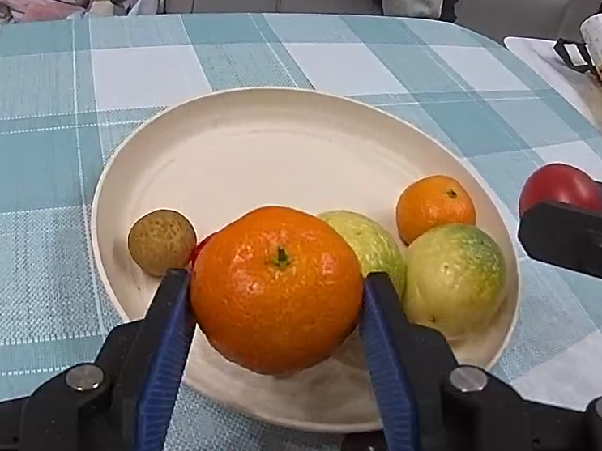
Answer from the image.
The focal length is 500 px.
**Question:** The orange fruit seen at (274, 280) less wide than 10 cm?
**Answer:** yes

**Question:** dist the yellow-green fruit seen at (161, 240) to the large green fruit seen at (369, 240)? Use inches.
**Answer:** 3.7 in

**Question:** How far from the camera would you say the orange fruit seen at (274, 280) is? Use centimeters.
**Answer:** 11.3 cm.

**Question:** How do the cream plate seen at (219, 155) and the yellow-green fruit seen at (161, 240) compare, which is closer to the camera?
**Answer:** The yellow-green fruit is closest.

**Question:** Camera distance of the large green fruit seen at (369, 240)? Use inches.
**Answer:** 8.4 in, roughly.

